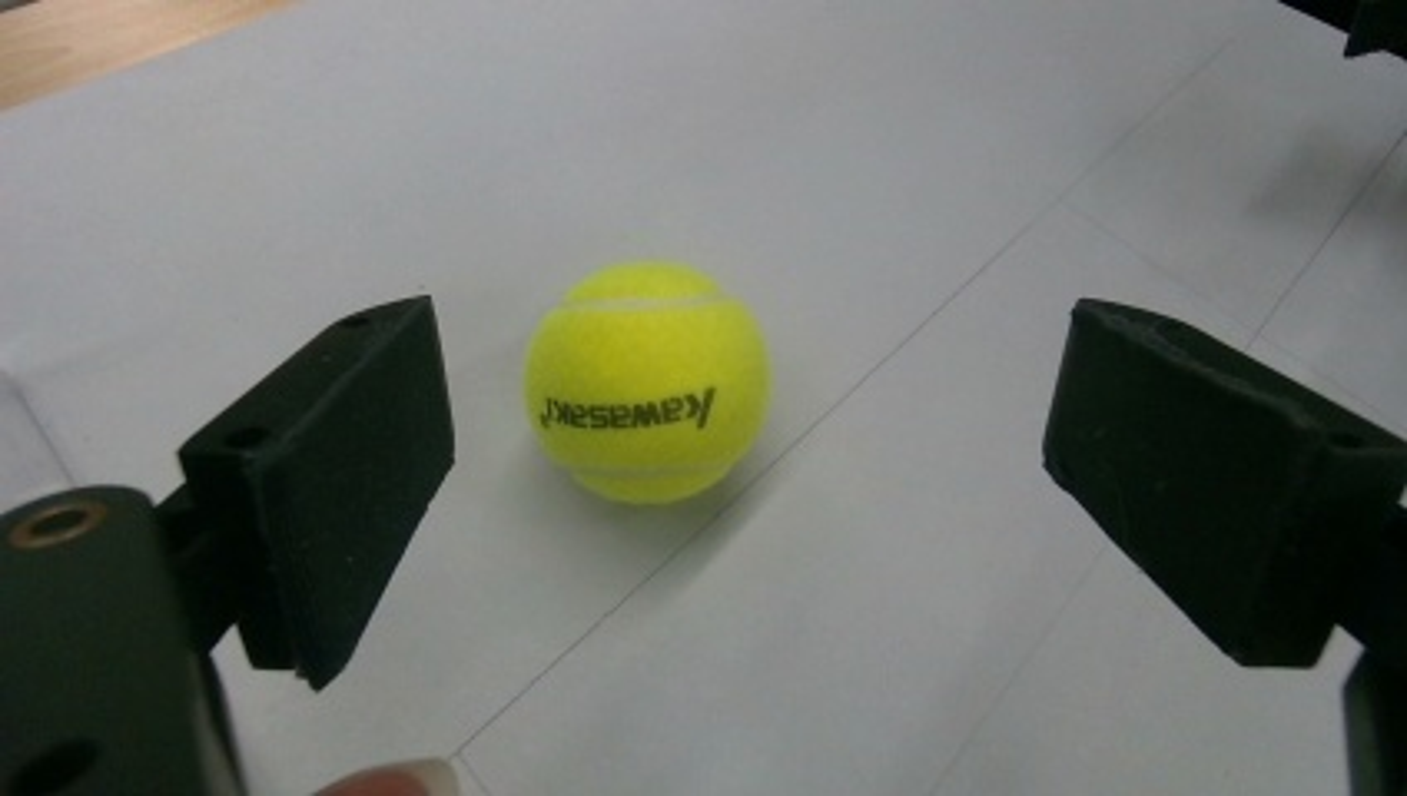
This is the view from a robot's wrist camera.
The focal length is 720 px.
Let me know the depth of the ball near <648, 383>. 170 millimeters.
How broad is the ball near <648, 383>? 60 millimeters.
